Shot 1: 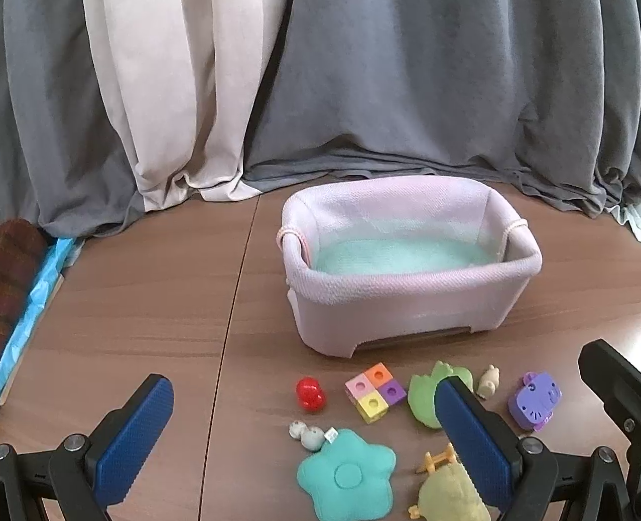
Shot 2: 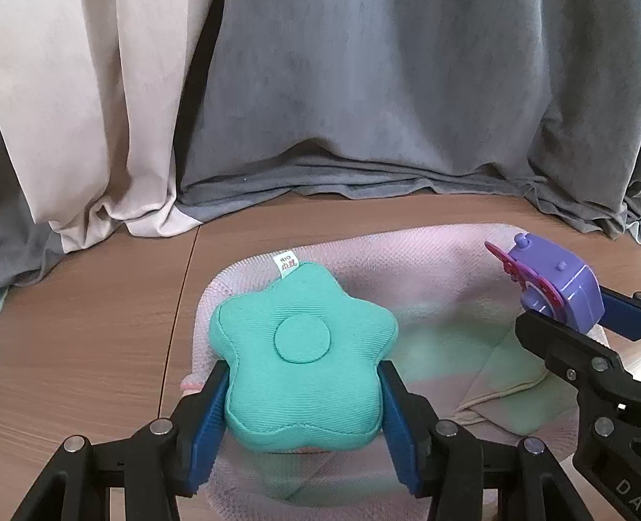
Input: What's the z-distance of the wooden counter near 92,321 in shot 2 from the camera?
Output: Seen from the camera, the wooden counter near 92,321 in shot 2 lies at a depth of 27.9cm.
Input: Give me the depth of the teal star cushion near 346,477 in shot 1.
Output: The distance between the camera and the teal star cushion near 346,477 in shot 1 comes out to 18.7cm.
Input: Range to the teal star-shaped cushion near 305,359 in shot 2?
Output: Relative to the camera, the teal star-shaped cushion near 305,359 in shot 2 sits at a depth of 10.2cm.
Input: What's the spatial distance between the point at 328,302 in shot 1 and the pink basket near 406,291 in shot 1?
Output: The direct distance between the point at 328,302 in shot 1 and the pink basket near 406,291 in shot 1 works out to 5.7cm.
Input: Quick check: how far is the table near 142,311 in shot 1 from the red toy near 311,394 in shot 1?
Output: Straight-line distance, the table near 142,311 in shot 1 to the red toy near 311,394 in shot 1: 25.8cm.
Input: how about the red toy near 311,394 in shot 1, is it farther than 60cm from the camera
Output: No.
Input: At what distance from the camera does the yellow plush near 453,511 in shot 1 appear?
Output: The camera sees the yellow plush near 453,511 in shot 1 at a depth of 14.0cm.
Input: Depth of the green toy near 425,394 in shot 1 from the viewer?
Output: The z-distance from the camera to the green toy near 425,394 in shot 1 is 23.2cm.
